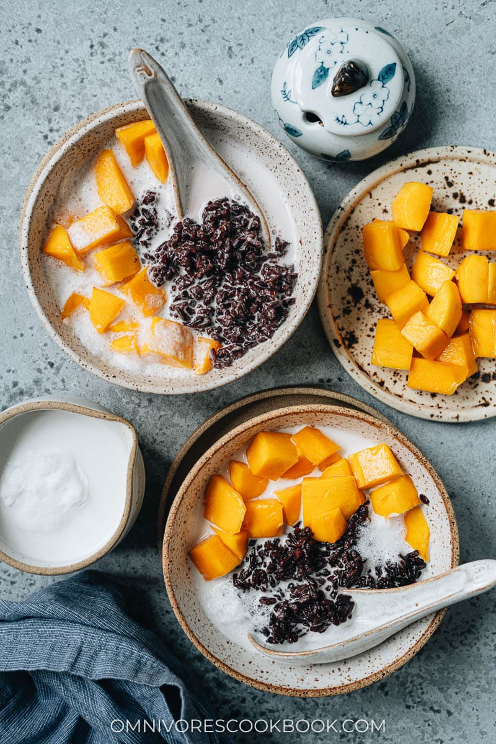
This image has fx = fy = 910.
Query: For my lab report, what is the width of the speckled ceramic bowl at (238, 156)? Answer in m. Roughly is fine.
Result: 0.16 meters
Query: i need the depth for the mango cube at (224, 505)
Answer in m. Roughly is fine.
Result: 0.51 meters
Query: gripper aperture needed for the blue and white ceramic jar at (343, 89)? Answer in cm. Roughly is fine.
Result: 7 centimeters
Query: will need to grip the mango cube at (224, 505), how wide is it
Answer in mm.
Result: 22 millimeters
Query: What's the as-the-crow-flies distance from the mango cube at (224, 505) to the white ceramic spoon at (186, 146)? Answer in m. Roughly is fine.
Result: 0.20 meters
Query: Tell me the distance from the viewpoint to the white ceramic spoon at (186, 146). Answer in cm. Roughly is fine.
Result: 49 centimeters
